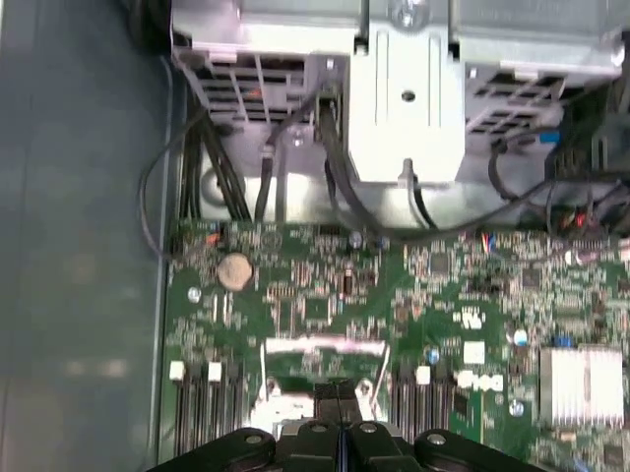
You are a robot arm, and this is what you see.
Work out whether the spot at (81,105) or the spot at (174,282) is the more distant one. Answer in a sentence.
Answer: Between the spot at (174,282) and the spot at (81,105), the one that lies farther from the camera is the spot at (174,282).
Need to know the nearer one: the spot at (410,55) or the spot at (506,175). Answer in a sentence.
Answer: Of the spot at (410,55) and the spot at (506,175), the camera is closer to the spot at (410,55).
Pick the farther one: the spot at (378,184) or the spot at (187,176). Answer in a sentence.
Answer: Between the spot at (378,184) and the spot at (187,176), the object deeper in the scene is the spot at (187,176).
In this picture, how far from the camera is the spot at (143,35)? Answer in a sentence.
Answer: From the lens, the spot at (143,35) is about 17.3 cm away.
Measure the straight-line distance from the spot at (187,176) to the spot at (506,175). Answer in a sentence.
Answer: A straight line from the spot at (187,176) to the spot at (506,175) would be 20.9 cm long.
Estimate, in the real 3D scene, the distance from the spot at (378,184) to the spot at (81,105). Answer in a sentence.
Answer: distance from the spot at (378,184) to the spot at (81,105) is roughly 11.7 cm
